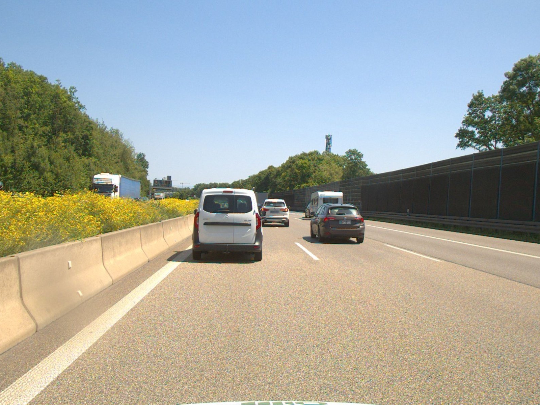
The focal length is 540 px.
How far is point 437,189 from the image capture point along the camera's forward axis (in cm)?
4351

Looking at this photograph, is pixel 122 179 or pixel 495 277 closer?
pixel 495 277

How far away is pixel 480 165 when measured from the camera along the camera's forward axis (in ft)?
119

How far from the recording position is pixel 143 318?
700 cm

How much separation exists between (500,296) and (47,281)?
7008 millimetres

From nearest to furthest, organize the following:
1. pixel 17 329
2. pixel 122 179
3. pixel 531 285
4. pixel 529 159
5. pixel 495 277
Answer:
pixel 17 329 → pixel 531 285 → pixel 495 277 → pixel 529 159 → pixel 122 179

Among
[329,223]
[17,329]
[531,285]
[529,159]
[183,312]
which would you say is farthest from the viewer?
[529,159]

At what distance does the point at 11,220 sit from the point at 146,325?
210 cm

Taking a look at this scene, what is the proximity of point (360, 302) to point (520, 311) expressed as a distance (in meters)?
2.28

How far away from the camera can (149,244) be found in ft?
45.6

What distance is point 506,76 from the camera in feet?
229

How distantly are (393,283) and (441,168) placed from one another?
34709mm

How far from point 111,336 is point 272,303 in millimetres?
2839

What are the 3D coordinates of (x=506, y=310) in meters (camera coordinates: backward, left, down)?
(-8.11, -3.47, 1.51)

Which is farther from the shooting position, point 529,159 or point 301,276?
point 529,159

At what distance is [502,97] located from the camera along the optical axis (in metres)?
69.3

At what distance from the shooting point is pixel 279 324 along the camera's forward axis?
682 centimetres

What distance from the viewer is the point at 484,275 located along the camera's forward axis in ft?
39.4

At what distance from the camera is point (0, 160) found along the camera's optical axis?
64.2m

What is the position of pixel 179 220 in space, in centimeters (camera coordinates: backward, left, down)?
(-2029, 339, 64)

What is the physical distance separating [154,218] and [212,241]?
12.4ft

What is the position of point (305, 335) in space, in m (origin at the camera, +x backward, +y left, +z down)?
(-6.19, -0.40, 1.43)

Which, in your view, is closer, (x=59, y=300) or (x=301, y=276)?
(x=59, y=300)
